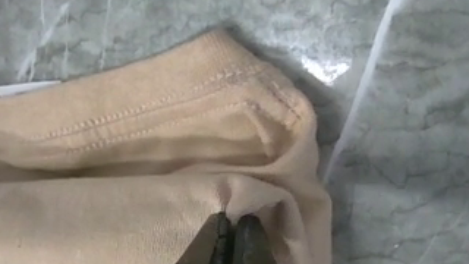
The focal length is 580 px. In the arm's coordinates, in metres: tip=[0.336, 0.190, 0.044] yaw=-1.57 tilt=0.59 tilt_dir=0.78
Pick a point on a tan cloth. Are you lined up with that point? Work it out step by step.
Tan cloth: pixel (30, 210)
Where the gripper would land: (281, 175)
Offset right in the image ≈ -0.078 m
Offset up in the image ≈ -0.018 m
Image right, in the arm's axes = (cos(yaw), sin(yaw)) = (cos(-1.57), sin(-1.57)) = (0.001, -1.000)
Image up, in the arm's axes = (-sin(yaw), cos(yaw)) = (1.000, 0.001)
Move = offset right × image right + offset up × image up = -0.078 × (0.001, -1.000) + (-0.018) × (1.000, 0.001) = (-0.018, 0.078) m
Goal = tip + move = (0.336, 0.190) + (-0.018, 0.078) = (0.318, 0.268) m
Length of the move = √((-0.018)² + 0.078²) = 0.080 m
Lined up (within 0.02 m)? 0.080 ≥ 0.02, so no
